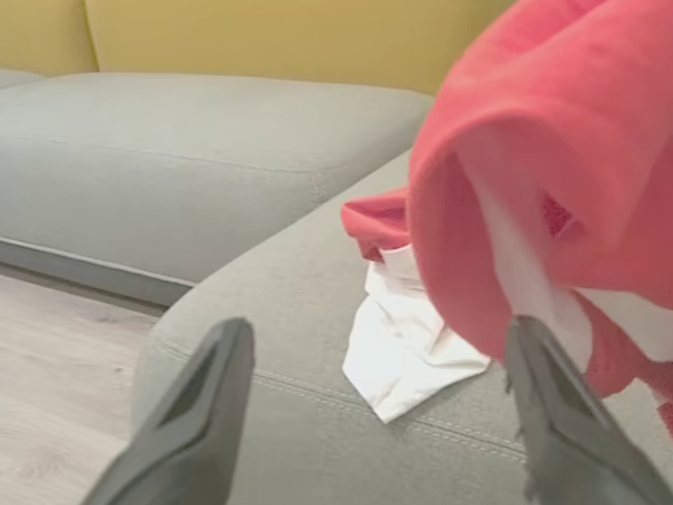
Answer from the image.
* **depth at pixel <620, 166>:** 11 centimeters
* **measured depth of pixel <617, 73>:** 11 centimeters
* **camera range to pixel <365, 432>:** 46 centimeters
* **camera depth of pixel <521, 123>:** 11 centimeters
